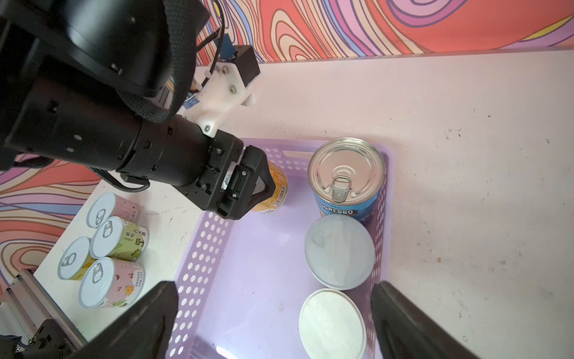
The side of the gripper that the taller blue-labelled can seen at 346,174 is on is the right.
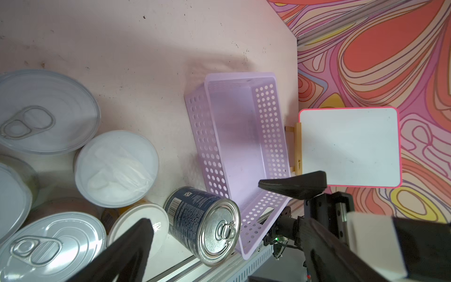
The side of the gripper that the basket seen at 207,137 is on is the left.
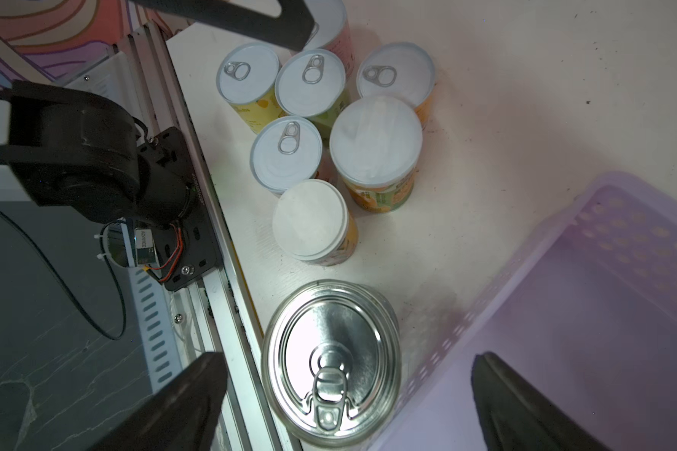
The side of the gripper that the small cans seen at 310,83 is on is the left.
